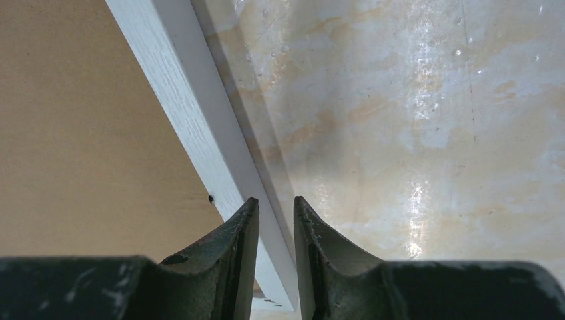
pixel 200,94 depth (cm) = 11.9
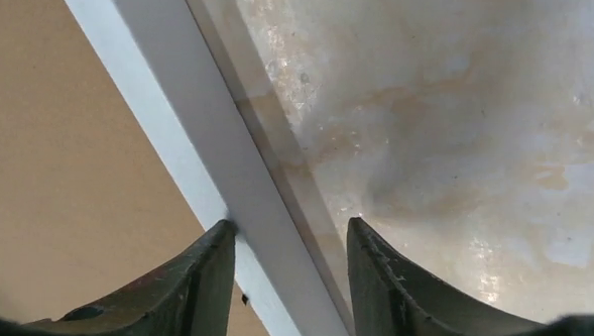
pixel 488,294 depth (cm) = 15.2
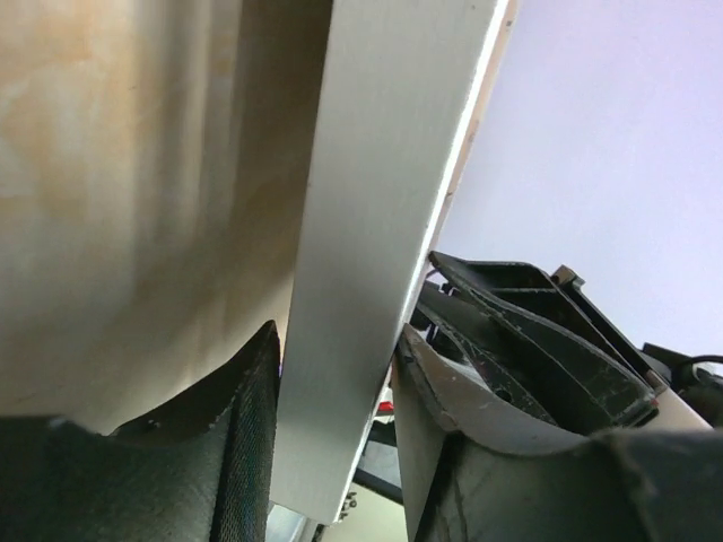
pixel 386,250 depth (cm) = 10.4
